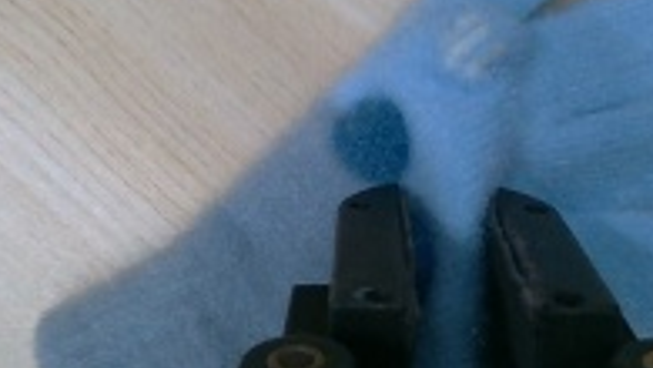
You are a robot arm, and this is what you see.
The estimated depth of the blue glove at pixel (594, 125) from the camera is 4 inches.
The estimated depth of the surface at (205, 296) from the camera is 4 inches.
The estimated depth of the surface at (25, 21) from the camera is 5 inches.
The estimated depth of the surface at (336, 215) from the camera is 4 inches.
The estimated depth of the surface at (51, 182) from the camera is 5 inches.
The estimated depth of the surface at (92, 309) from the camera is 5 inches.
